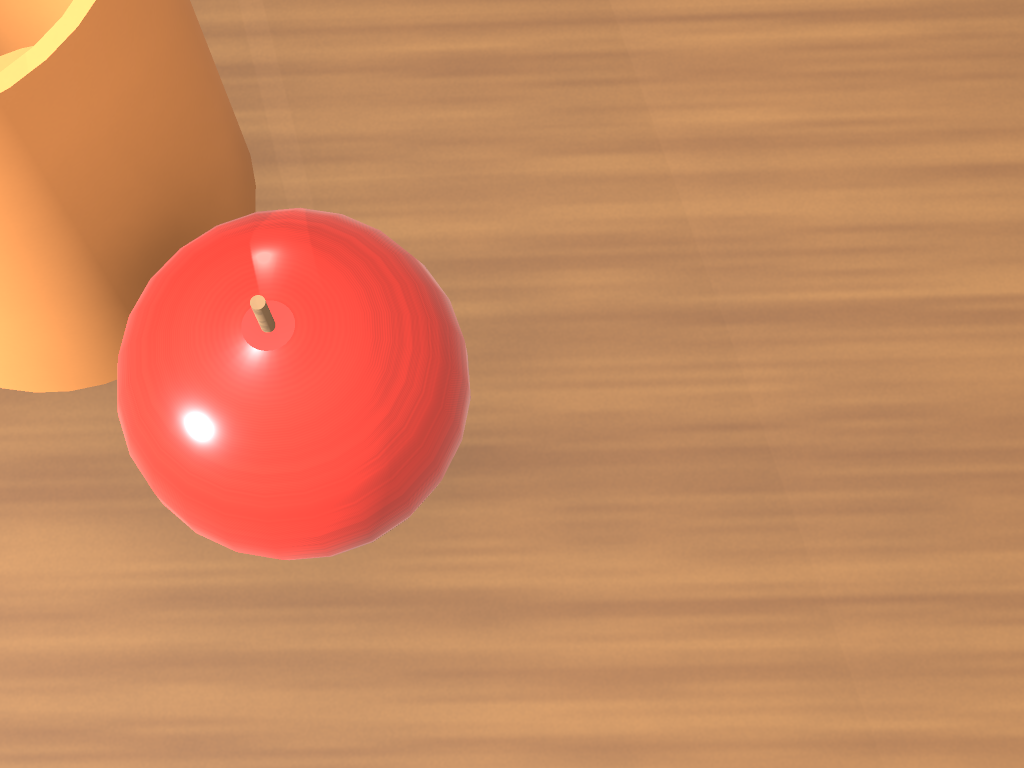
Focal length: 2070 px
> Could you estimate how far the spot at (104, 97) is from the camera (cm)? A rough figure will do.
32 centimetres or so.
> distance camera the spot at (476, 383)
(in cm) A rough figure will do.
Its depth is about 40 centimetres.
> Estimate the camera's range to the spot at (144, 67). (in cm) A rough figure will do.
Its depth is about 33 centimetres.
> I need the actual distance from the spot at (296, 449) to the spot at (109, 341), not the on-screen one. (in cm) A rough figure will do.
About 6 centimetres.
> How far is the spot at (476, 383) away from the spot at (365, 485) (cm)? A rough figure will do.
About 6 centimetres.
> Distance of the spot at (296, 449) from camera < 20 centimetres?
No.
